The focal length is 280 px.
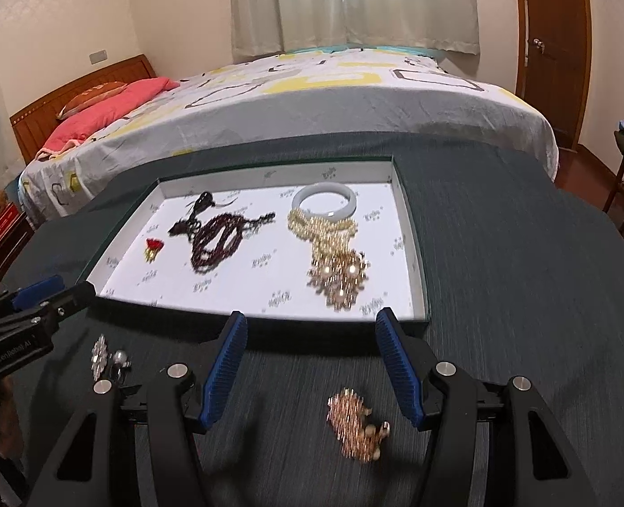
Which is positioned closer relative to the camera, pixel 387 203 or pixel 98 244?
pixel 387 203

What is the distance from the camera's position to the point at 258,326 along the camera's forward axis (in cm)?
17.0

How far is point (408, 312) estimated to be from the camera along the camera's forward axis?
0.186 m

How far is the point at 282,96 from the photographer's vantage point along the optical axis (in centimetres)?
46.1

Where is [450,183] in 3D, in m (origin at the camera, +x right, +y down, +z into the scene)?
(0.178, -0.089, 0.312)

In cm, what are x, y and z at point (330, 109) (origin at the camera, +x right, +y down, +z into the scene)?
(3.5, -26.5, 45.5)

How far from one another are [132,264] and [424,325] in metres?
0.297

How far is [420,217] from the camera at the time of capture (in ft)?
0.869

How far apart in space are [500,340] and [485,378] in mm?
33

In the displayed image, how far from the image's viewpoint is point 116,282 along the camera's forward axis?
0.249 meters

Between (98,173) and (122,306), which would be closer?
(122,306)

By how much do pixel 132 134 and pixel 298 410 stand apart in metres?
0.743

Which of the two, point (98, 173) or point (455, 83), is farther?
point (98, 173)

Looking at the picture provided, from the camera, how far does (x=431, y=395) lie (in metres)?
0.063

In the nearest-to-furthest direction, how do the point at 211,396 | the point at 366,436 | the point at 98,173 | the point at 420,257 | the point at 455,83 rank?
the point at 211,396, the point at 366,436, the point at 420,257, the point at 455,83, the point at 98,173

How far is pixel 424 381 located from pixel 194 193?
362 mm

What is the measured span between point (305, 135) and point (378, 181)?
0.758ft

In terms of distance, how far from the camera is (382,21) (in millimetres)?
1178

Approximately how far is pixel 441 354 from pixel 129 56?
2.541 metres

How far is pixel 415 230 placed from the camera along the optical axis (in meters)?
0.205

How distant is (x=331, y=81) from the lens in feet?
1.623

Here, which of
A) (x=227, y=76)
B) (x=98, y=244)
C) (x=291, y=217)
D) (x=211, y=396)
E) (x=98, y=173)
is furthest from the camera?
(x=227, y=76)

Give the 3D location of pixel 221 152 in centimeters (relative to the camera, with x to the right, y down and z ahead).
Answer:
(-17.4, -19.4, 48.2)
